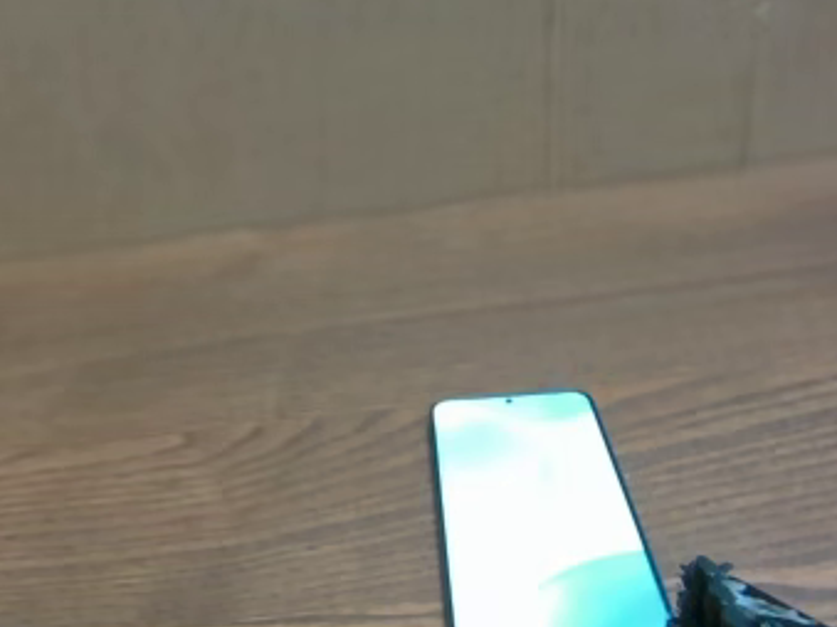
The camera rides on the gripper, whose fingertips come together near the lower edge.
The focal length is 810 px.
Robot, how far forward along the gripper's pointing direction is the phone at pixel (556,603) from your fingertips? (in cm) 13.7 cm
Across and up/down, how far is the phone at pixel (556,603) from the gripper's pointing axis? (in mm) 89 mm to the right / 138 mm down
